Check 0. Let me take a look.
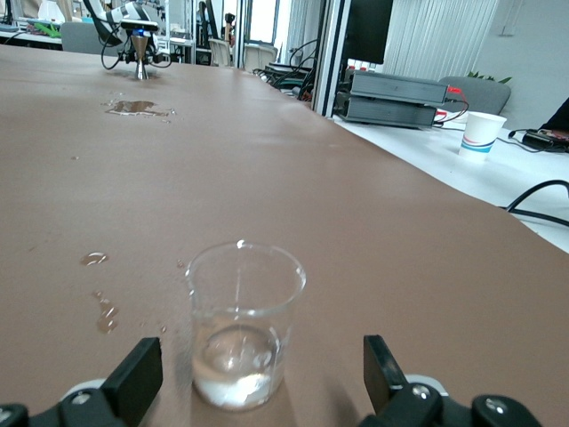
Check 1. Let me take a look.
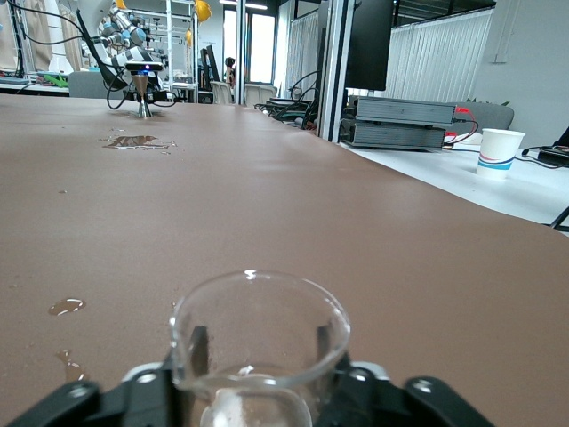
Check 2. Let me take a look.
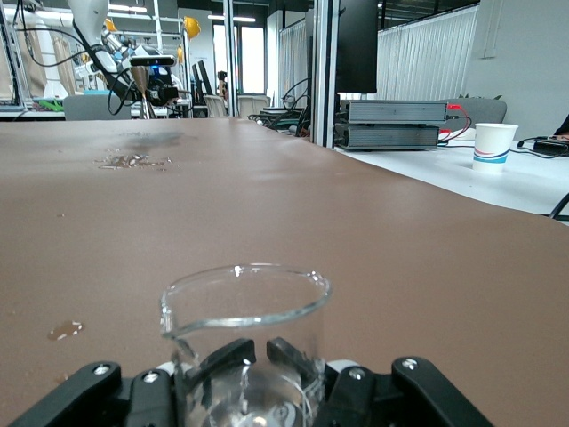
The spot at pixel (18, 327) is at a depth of 19.0 cm.
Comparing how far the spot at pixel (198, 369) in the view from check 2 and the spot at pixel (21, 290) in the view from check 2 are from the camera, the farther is the spot at pixel (21, 290) in the view from check 2.
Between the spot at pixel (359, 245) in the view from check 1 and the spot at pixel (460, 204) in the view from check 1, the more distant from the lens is the spot at pixel (460, 204) in the view from check 1.
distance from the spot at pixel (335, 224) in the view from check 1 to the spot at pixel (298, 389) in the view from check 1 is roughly 20.1 cm
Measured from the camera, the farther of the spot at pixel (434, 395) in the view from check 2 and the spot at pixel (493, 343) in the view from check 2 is the spot at pixel (493, 343) in the view from check 2.
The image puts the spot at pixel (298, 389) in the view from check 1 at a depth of 14.8 cm.
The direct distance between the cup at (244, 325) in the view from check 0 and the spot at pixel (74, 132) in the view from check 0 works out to 46.0 cm.
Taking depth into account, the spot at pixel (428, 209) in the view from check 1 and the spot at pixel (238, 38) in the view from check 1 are 160.0 cm apart.
